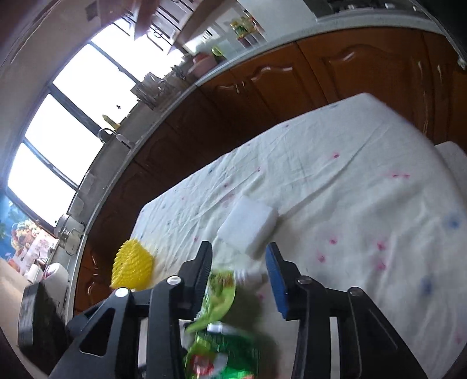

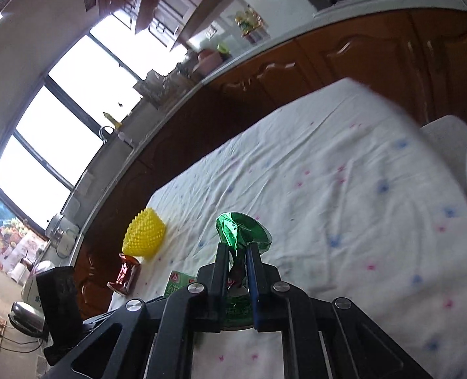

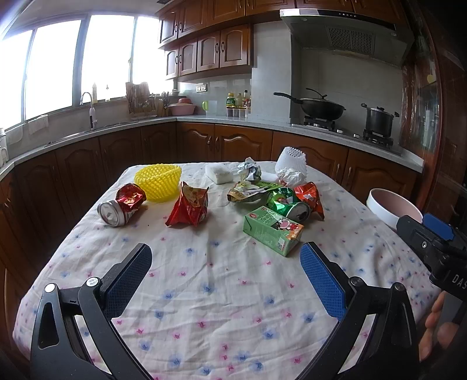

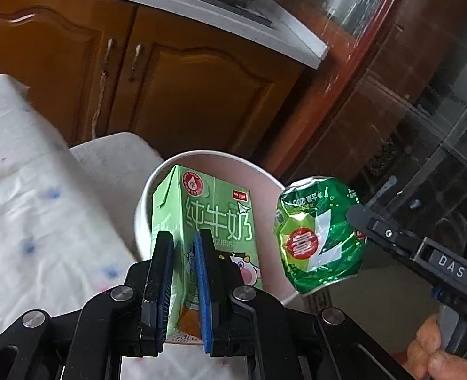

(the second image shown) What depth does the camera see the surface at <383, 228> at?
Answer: 13.7 cm.
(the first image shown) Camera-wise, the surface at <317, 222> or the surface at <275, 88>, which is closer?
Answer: The surface at <317, 222>.
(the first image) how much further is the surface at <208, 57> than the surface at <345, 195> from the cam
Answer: 113.2 cm.
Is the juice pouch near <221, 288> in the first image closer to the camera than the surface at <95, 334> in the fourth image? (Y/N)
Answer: N.
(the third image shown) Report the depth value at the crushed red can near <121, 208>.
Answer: 26.9 cm.
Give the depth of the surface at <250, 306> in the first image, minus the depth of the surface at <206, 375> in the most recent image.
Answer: -4.4 cm.
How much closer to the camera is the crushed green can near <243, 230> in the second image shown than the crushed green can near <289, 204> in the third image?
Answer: 15.3 cm.
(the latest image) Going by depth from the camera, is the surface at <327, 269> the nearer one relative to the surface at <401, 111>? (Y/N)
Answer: Y.
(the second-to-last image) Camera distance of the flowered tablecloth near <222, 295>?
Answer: 18.3 cm.
